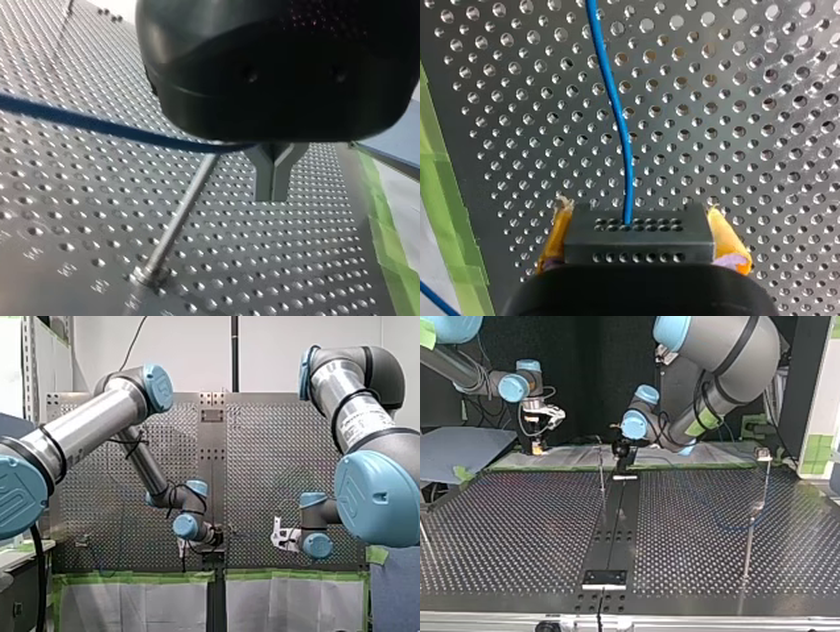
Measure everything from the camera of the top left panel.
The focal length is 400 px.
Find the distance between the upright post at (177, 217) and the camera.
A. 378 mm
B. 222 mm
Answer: B.
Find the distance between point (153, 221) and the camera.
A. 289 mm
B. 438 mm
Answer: A.
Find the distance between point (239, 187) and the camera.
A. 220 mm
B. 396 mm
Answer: B.
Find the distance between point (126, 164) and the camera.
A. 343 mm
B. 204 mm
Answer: A.
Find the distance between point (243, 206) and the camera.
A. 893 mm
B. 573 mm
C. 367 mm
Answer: C.
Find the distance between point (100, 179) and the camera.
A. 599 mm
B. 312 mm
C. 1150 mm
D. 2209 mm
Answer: B.
